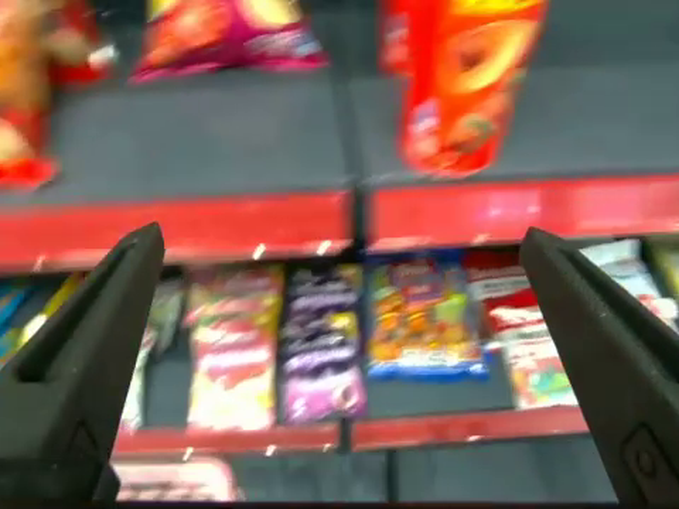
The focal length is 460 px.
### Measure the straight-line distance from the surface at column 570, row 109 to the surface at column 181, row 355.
55.5 cm

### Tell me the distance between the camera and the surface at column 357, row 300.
69.1 cm

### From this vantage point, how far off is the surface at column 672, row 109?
36.8 cm

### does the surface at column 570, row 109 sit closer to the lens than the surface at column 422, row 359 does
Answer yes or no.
Yes

